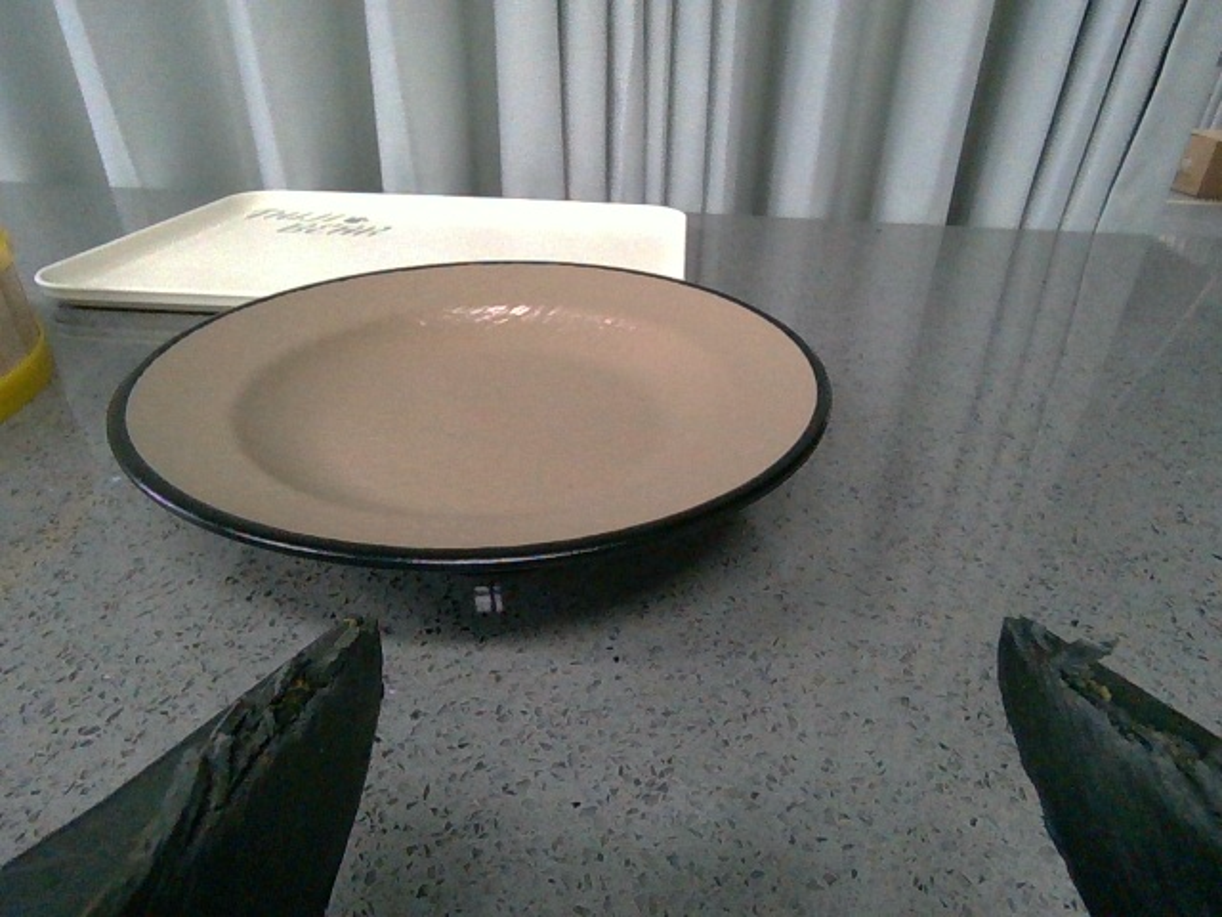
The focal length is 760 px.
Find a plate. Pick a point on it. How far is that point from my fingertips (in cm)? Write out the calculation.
Where the fingertips would meet: pixel (671, 638), depth ~ 10.0 cm
Plate: pixel (489, 415), depth ~ 28.1 cm
Ahead = object depth - fingertip depth = 28.1 - 10.0 = 18.1 cm
Right of the fingertips ~ -5.3 cm
Down from the fingertips ~ -4.2 cm
Total distance = sqrt(ahead**2 + right**2 + down**2) = sqrt(18.1**2 + (-5.3)**2 + (-4.2)**2) = 19.3 cm
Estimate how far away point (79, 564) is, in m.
0.235
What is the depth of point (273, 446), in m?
0.239
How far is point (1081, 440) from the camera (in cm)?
31.9
